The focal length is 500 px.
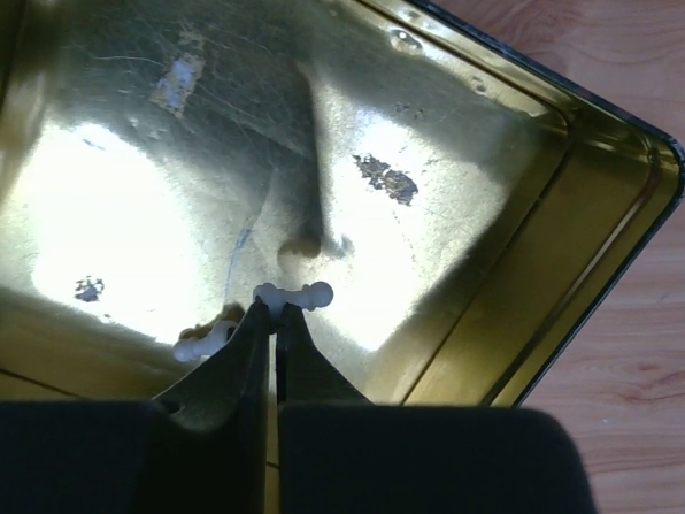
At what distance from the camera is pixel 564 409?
0.214 meters

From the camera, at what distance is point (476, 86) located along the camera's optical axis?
15.7 centimetres

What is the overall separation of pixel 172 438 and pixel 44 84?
14.5 centimetres

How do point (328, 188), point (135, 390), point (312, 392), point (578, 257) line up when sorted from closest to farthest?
1. point (312, 392)
2. point (578, 257)
3. point (328, 188)
4. point (135, 390)

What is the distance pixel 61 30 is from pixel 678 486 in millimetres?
306

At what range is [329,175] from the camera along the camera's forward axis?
162mm

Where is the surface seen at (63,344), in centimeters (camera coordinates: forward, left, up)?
(17.5, 10.4, -3.3)

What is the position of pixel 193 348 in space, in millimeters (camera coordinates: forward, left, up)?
(175, 54, -33)

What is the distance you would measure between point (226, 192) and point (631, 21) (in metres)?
0.135

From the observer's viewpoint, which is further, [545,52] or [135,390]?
[135,390]

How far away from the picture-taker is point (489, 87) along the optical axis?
15.8cm

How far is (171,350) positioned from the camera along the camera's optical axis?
0.593 ft

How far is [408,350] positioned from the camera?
7.53 inches

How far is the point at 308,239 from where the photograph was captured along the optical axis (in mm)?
170

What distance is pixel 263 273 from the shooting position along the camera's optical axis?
0.173m

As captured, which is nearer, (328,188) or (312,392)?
(312,392)

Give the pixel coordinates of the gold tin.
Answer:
(609, 290)

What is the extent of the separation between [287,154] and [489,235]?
0.247 ft
